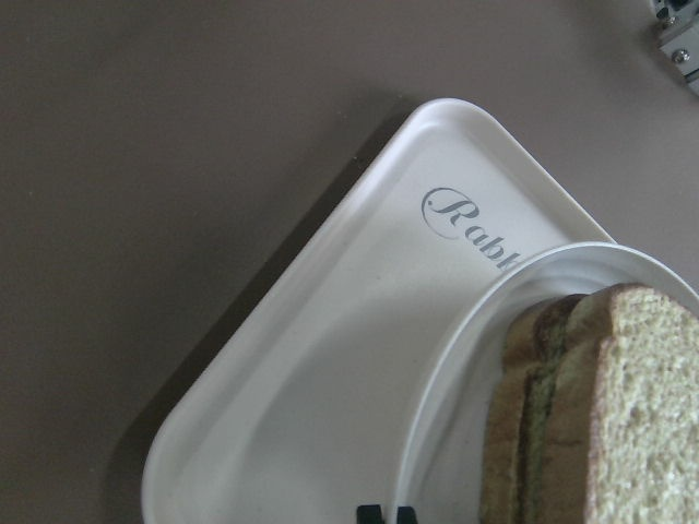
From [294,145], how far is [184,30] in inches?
2.43

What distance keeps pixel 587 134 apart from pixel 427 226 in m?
0.132

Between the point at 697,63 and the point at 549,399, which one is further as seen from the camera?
the point at 697,63

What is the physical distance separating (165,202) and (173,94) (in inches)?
1.72

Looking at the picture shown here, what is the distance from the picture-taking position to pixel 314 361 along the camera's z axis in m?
0.191

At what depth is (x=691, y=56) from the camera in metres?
0.330

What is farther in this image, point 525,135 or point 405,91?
point 525,135

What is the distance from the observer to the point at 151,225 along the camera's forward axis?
0.179 metres

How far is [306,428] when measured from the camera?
0.184 m

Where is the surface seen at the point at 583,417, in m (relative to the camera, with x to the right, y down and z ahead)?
(0.067, 0.044, 0.145)

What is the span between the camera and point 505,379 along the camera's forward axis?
0.187 meters

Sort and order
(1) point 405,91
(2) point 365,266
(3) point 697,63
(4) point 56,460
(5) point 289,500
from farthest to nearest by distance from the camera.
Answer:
1. (3) point 697,63
2. (1) point 405,91
3. (2) point 365,266
4. (5) point 289,500
5. (4) point 56,460

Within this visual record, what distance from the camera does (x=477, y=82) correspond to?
26.3cm

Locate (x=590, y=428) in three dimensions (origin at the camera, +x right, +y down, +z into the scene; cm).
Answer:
(6.7, 4.5, 14.1)

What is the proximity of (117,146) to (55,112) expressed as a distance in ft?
0.073

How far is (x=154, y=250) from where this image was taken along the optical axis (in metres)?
0.178

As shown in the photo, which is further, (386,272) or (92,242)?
(386,272)

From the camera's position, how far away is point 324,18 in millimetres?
231

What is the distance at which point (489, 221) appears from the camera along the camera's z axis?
0.797 ft

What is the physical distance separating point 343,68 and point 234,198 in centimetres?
8.3

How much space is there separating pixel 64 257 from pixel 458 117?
0.577 ft

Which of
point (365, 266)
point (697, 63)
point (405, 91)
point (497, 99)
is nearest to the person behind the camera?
point (365, 266)

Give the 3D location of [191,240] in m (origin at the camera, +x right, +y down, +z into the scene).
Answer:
(-0.057, -0.009, 0.184)
